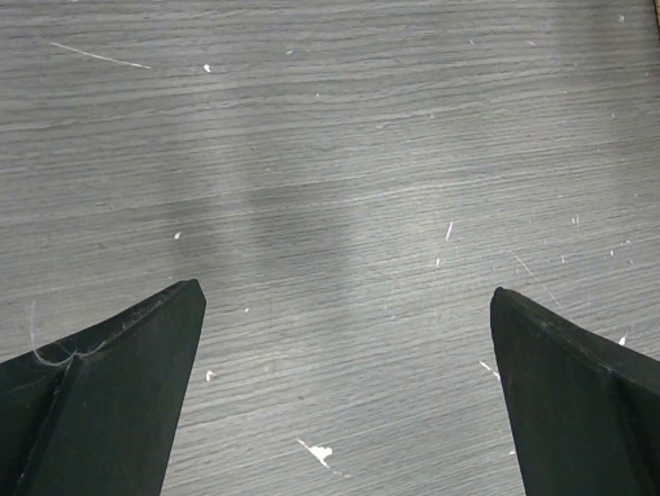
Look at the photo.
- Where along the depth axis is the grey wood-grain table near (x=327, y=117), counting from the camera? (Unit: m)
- ~0.229 m
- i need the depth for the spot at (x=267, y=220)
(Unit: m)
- ~0.229 m
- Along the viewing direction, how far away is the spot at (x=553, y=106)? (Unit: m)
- ~0.256 m
